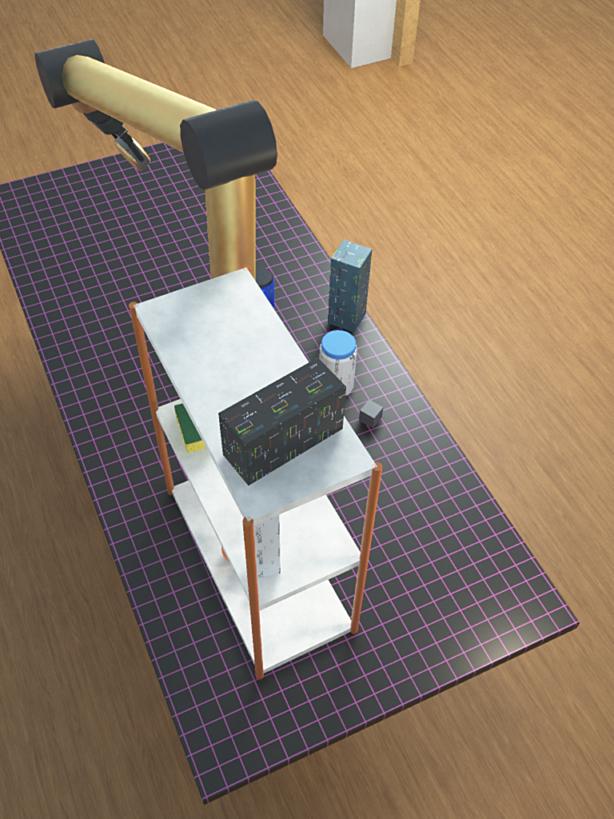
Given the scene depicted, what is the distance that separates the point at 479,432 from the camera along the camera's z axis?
8.921 ft

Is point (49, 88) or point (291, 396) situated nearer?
point (291, 396)

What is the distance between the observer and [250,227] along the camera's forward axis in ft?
4.704

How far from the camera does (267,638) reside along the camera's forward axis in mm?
1617

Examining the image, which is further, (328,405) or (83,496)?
(83,496)

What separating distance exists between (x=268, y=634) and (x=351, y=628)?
0.154 meters

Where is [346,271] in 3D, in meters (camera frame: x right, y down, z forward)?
(0.088, -0.307, 1.958)

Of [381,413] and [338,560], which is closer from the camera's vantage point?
[338,560]

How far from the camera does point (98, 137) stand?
358.6 centimetres

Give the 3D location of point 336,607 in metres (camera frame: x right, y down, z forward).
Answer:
(0.056, 0.372, 1.656)

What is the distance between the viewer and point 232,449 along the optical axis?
1162 mm

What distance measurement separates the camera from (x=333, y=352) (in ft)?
6.124

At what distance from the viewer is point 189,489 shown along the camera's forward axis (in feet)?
5.933

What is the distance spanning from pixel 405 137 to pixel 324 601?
8.116 ft

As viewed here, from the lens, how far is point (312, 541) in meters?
1.437

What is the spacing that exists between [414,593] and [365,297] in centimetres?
72.9

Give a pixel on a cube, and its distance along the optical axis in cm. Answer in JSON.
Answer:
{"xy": [371, 413], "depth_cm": 190.8}

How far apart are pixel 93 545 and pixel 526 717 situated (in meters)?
1.238
